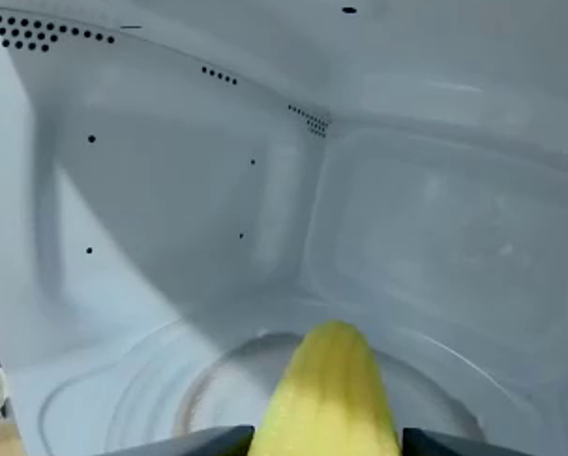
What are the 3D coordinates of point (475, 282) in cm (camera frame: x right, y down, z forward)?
(15.5, 3.8, 19.6)

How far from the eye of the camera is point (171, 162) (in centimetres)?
19.6

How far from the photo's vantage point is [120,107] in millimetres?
158

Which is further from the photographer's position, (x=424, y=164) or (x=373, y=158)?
(x=373, y=158)

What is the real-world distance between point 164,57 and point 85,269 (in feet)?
0.44

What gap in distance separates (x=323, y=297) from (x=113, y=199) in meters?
0.19

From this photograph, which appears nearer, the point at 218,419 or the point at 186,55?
the point at 218,419

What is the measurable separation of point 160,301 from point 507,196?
0.28m

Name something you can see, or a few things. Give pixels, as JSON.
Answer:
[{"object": "round glass turntable", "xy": [171, 387]}]

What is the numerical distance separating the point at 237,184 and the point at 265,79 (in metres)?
0.08

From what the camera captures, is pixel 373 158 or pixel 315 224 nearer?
pixel 373 158

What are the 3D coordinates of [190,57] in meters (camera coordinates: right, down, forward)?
(-0.059, -0.107, 0.171)

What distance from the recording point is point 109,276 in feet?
0.58

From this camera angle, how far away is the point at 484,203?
0.648 feet

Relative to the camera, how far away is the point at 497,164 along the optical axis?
0.628 feet

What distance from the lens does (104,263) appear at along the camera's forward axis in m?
0.17

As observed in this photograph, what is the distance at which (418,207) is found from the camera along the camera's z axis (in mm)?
233

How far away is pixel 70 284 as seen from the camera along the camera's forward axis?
15.4 cm
